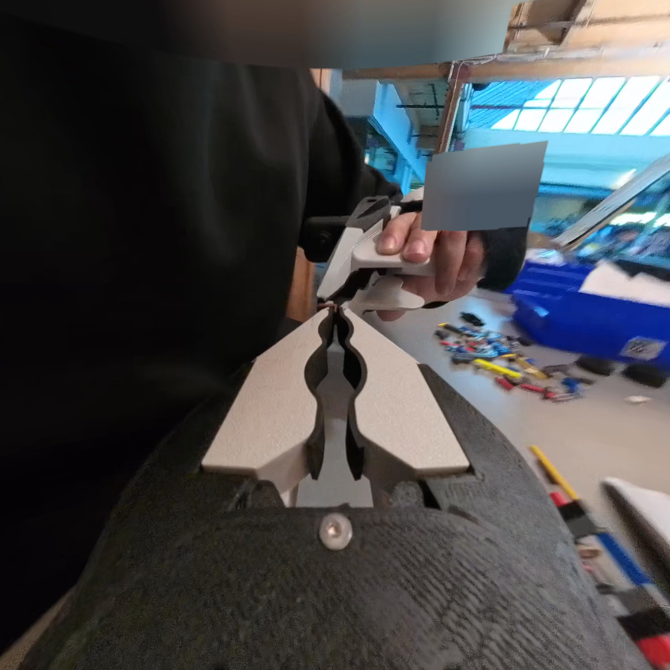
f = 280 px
The camera's distance to the spot at pixel (x=134, y=449) is greater than its distance to the spot at pixel (x=85, y=57) by 4.1 centimetres.
The distance between the lens and the spot at pixel (x=560, y=279) is 58.7 centimetres.
From the viewpoint of this photo, the spot at pixel (x=156, y=324) is 17.1 centimetres away.
The camera sees the spot at pixel (x=259, y=161) at a depth of 23.0 centimetres.
The spot at pixel (x=371, y=318) lies at roughly 51.4 centimetres from the camera.
The spot at pixel (x=274, y=540) sits 4.8 centimetres from the camera.
The distance of the spot at pixel (x=134, y=449) from the spot at pixel (x=156, y=324) is about 7.6 centimetres.
